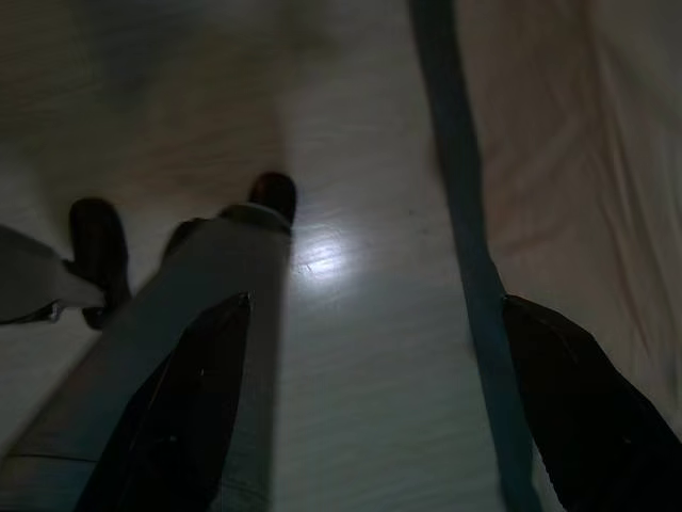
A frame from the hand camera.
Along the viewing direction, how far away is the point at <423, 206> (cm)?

The point at <423, 206> sits about 62.1 cm away.

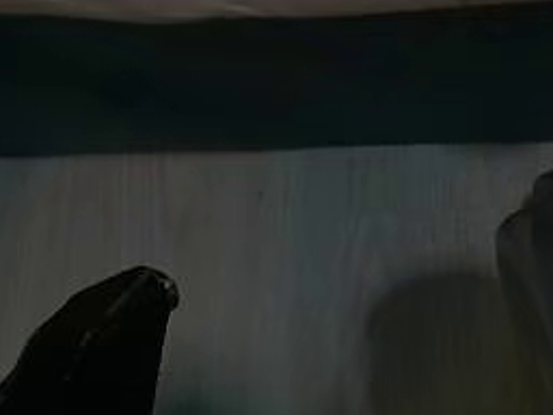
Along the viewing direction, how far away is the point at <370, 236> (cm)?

The point at <370, 236> sits about 51.5 cm away.

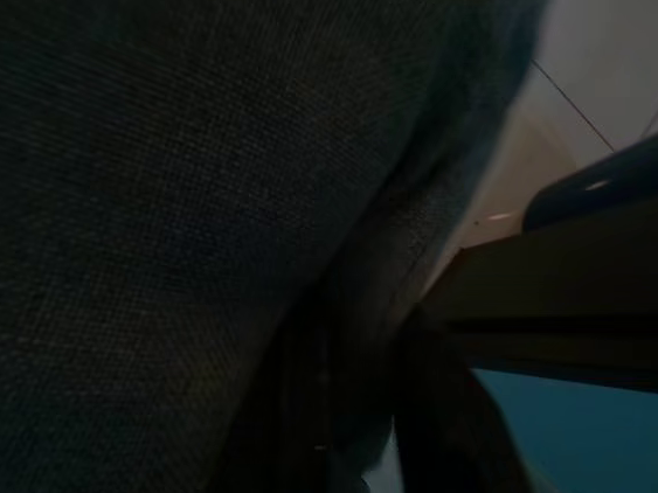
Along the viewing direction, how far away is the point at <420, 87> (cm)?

The point at <420, 87> sits about 6.9 cm away.

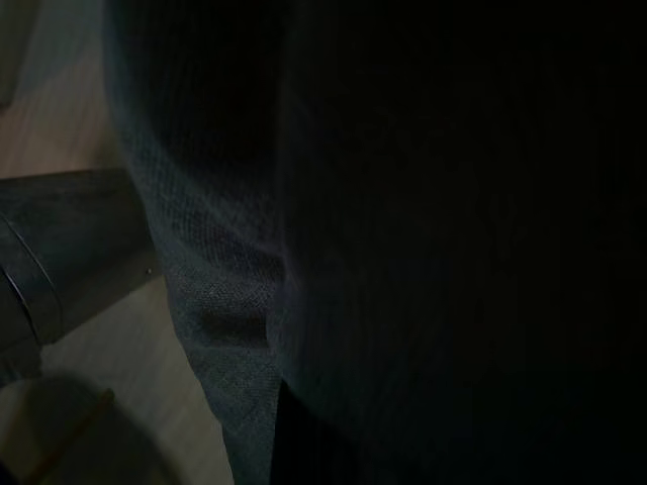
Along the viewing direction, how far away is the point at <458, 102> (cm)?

The point at <458, 102> sits about 7.2 cm away.

